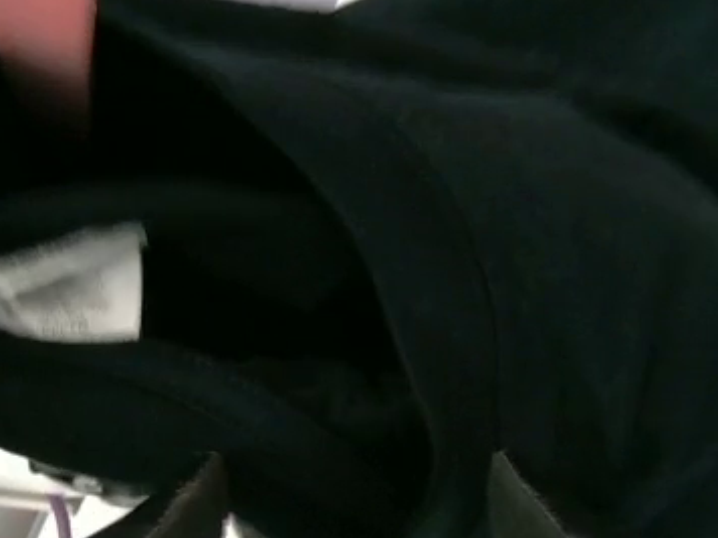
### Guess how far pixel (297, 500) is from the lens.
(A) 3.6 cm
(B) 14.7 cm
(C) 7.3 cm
(B)

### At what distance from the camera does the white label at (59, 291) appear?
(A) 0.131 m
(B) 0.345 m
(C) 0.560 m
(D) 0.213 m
(A)

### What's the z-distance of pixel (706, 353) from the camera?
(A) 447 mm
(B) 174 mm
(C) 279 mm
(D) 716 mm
(B)

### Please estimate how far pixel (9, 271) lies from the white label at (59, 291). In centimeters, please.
0.8 cm.

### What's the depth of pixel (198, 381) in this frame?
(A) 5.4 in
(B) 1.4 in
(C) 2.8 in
(A)

